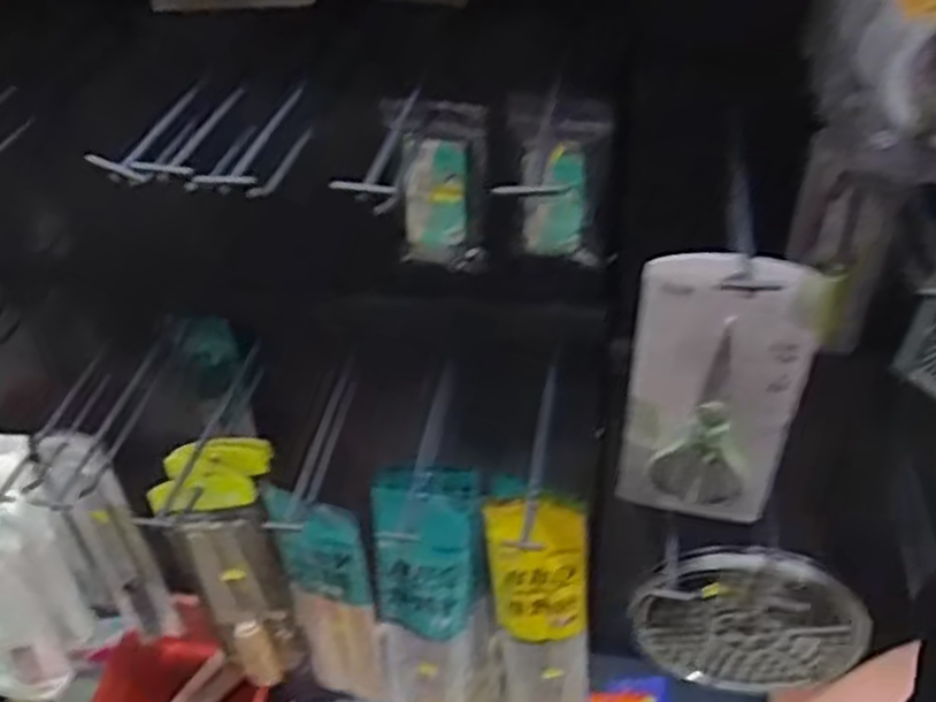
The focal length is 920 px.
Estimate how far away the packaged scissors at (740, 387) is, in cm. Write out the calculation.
Edges: (741, 254), (695, 516)
Physical size across the line of sight ≈ 20.9 cm
Size in pixels = √((741 - 695)² + (516 - 254)²) = 266 px
Depth = focal length × physical size / size in pixels = 920 × 20.9 / 266 = 72.3 cm
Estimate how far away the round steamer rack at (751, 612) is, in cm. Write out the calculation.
Edges: (630, 620), (871, 620)
Physical size across the line of sight ≈ 23.9 cm
Size in pixels = 871 - 630 = 241 px
Depth = focal length × physical size / size in pixels = 920 × 23.9 / 241 = 91.2 cm
